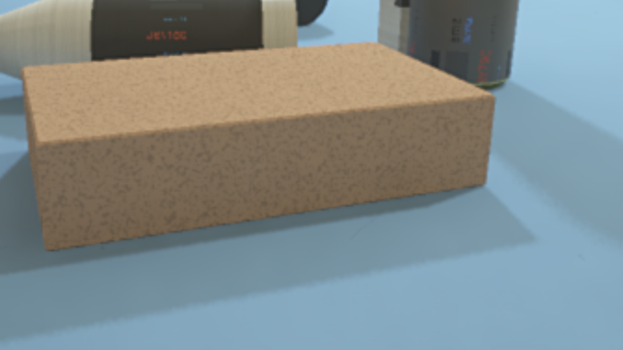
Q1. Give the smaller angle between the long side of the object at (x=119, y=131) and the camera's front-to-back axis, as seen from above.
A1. 66 degrees.

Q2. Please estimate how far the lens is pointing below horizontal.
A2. 23 degrees.

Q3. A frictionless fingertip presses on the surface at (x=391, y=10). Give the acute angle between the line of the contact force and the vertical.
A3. 90 degrees.

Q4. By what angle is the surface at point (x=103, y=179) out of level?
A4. 90 degrees.

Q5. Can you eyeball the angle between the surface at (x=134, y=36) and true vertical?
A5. 21 degrees.

